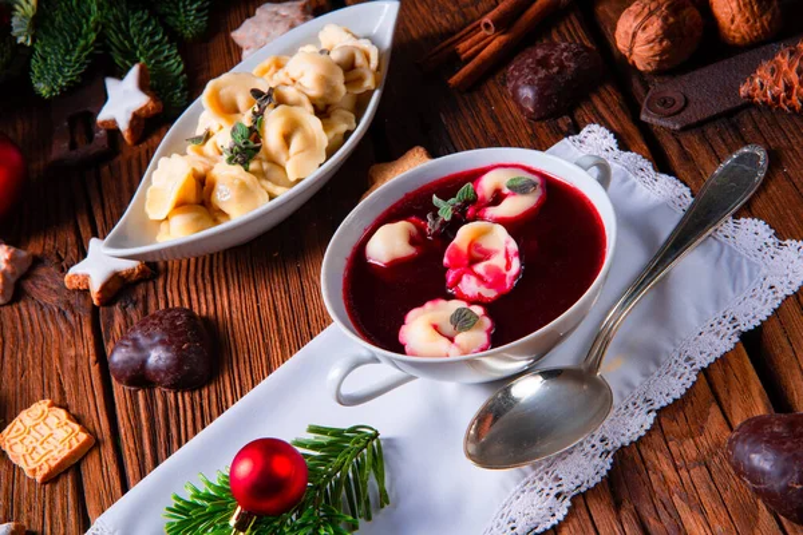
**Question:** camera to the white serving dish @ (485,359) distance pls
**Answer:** Along the camera's viewing axis, the white serving dish @ (485,359) is 541 mm out.

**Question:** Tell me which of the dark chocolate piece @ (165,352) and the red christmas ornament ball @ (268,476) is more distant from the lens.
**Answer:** Between the dark chocolate piece @ (165,352) and the red christmas ornament ball @ (268,476), the more distant from the lens is the dark chocolate piece.

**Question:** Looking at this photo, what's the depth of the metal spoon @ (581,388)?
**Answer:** The metal spoon @ (581,388) is at a depth of 567 mm.

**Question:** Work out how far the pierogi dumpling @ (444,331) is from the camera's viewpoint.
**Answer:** The photo places the pierogi dumpling @ (444,331) at a depth of 556 mm.

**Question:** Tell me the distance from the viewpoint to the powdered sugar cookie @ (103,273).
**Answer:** The range from the camera to the powdered sugar cookie @ (103,273) is 697 mm.

